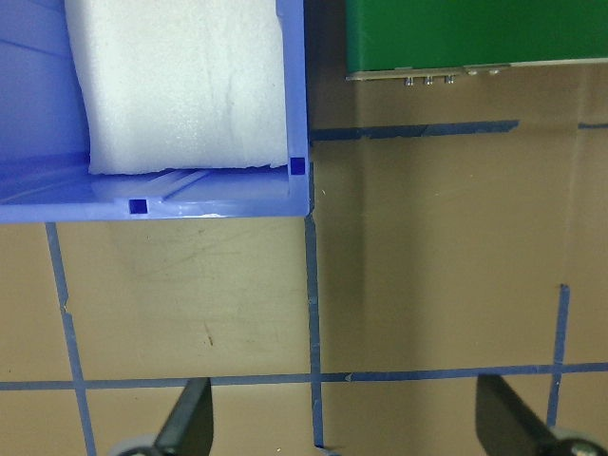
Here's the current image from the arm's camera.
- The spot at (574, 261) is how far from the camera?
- Close to 41.1 centimetres.
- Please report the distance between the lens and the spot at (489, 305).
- That's 42.3 centimetres.
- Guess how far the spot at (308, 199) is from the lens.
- I'd estimate 25.8 centimetres.
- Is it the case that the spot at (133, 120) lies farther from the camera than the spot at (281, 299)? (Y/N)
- N
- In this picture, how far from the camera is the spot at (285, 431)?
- The depth is 46.0 centimetres.
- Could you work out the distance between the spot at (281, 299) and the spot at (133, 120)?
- That's roughly 20.6 centimetres.
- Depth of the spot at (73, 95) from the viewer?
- Somewhere near 34.7 centimetres.
